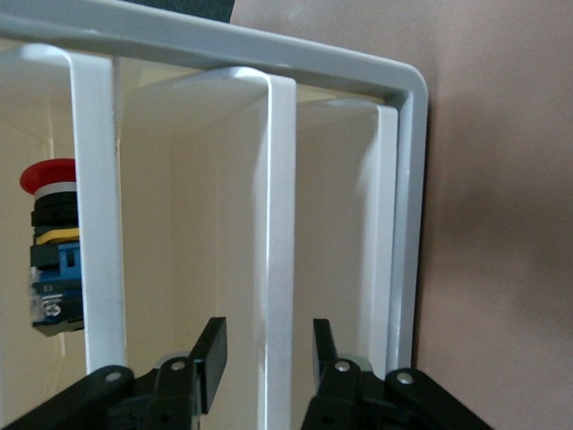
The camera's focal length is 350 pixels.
**Question:** The surface at <98, 170> to the surface at <348, 35>, how far?
**Answer:** 0.210 m.

**Question:** How far apart are the surface at <367, 149> and the red-capped switch at pixel <53, 243> in real space, point to point?
**Answer:** 0.157 m.

**Question:** Which is nearer in depth, the surface at <381, 20> or the red-capped switch at pixel <53, 243>?
**Answer:** The red-capped switch at pixel <53, 243>.

**Question:** Can you tell how far the surface at <435, 348> is from the camera?
**Answer:** 0.186 m.

